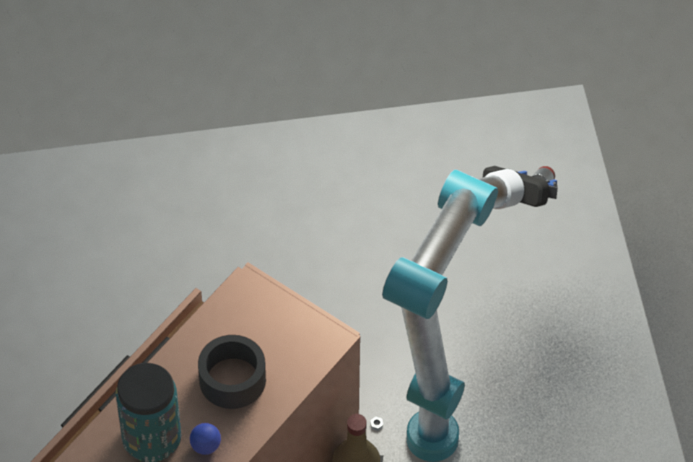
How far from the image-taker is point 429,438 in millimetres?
3972

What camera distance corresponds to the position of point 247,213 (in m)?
4.294

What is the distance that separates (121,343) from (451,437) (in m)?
0.602

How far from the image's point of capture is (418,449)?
13.053ft

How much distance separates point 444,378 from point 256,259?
0.568 metres

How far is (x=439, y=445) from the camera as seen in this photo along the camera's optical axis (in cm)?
397.9

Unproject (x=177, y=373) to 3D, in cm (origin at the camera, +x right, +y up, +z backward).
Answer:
(-25.4, -21.4, -358.8)

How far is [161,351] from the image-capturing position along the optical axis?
3620mm

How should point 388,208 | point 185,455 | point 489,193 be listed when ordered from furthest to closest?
point 388,208
point 489,193
point 185,455

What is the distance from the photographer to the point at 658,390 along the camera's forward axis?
13.393 ft

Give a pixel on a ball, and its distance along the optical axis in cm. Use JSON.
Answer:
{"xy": [205, 438], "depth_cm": 347.4}

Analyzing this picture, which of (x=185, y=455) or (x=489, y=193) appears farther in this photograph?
(x=489, y=193)

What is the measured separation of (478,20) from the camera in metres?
5.704

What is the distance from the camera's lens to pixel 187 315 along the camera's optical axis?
3858 mm

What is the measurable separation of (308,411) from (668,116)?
2159mm

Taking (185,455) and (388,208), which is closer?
(185,455)

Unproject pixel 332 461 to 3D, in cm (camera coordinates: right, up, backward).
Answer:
(-2.3, -36.9, -382.7)

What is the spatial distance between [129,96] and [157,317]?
1489mm

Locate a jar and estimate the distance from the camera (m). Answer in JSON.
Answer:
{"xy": [148, 412], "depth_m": 3.385}
